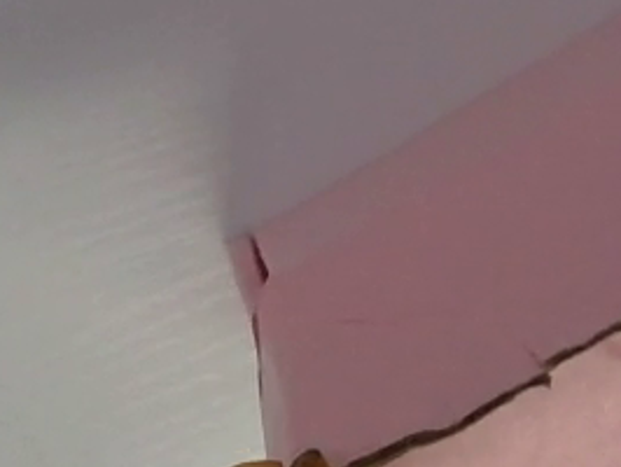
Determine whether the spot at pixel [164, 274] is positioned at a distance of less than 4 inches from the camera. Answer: No.
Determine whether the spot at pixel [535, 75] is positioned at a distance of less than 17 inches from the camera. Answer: Yes.
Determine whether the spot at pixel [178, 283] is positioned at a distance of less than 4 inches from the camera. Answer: No.
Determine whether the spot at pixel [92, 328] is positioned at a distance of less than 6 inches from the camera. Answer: No.
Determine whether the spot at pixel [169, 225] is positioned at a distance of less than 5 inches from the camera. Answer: No.
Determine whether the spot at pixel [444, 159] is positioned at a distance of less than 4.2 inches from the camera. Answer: No.
